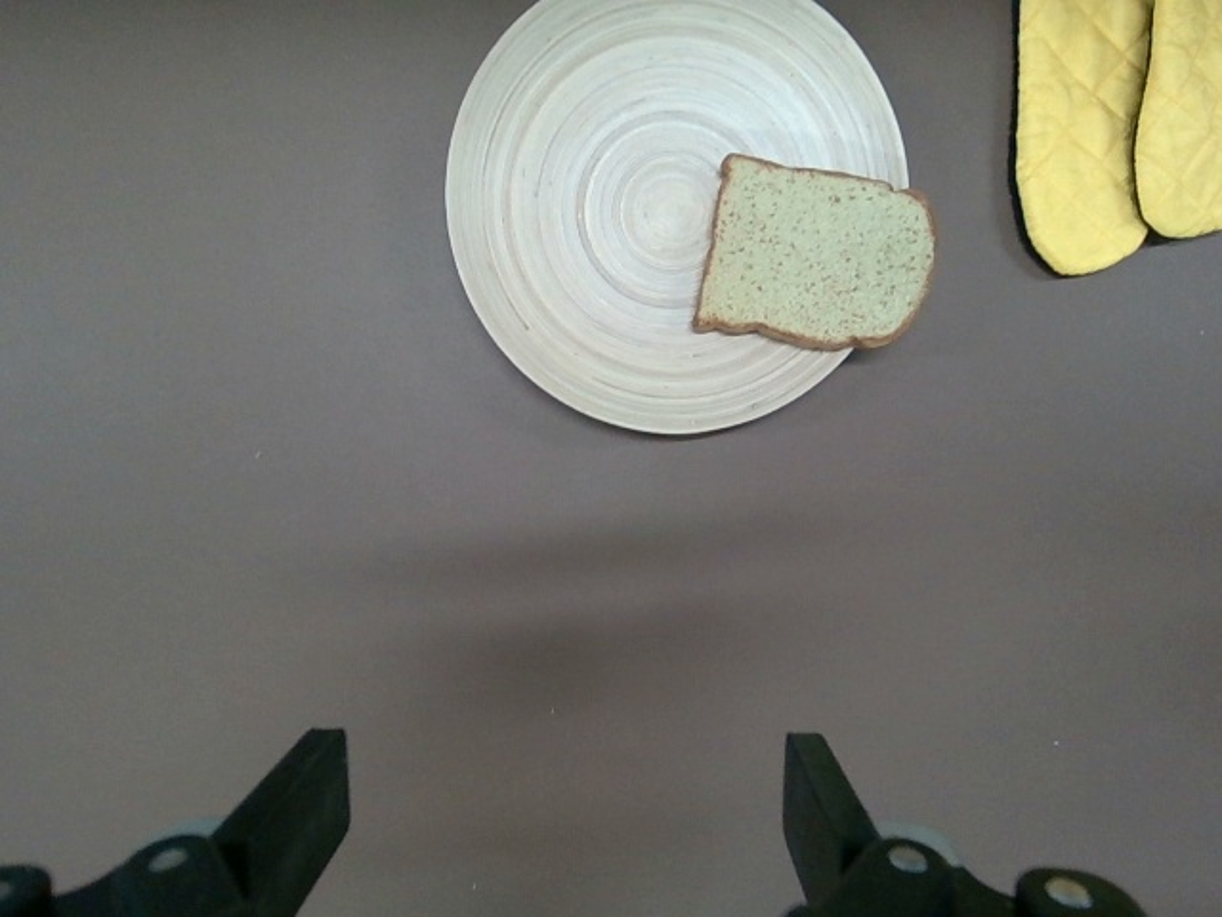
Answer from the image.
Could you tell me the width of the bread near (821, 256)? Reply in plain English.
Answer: I'd put it at 139 millimeters.
